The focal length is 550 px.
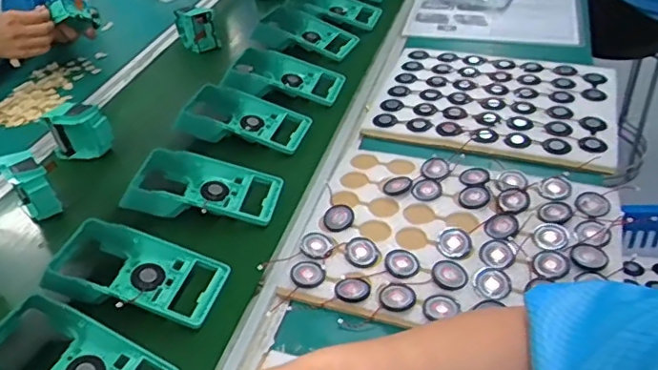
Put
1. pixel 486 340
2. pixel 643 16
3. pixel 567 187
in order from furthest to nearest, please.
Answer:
pixel 643 16 → pixel 567 187 → pixel 486 340

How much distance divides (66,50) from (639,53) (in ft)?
4.915

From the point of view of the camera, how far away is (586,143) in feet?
2.357

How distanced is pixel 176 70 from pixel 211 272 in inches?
25.18

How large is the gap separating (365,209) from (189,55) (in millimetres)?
623

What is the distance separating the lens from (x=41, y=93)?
0.978 metres

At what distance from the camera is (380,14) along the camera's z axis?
3.606ft

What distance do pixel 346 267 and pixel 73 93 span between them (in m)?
0.683

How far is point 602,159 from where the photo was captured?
0.694 m

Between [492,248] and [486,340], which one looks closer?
[486,340]

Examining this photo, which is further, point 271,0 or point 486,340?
point 271,0

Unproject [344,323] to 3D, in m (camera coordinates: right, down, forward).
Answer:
(0.015, 0.135, 0.541)

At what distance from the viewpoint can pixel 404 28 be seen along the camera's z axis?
1046 millimetres

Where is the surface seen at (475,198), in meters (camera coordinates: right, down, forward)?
(0.170, 0.016, 0.645)

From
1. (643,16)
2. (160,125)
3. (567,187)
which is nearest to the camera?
(567,187)

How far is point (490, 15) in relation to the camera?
1.056 m

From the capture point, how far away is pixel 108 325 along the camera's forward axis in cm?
53.1

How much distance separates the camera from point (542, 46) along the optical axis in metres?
0.985

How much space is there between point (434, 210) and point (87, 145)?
0.515 metres

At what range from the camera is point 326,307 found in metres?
0.555

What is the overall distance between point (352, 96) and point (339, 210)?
299 mm

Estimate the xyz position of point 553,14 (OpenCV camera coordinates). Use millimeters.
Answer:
(425, -322, 1049)

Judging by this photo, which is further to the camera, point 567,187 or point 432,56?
point 432,56
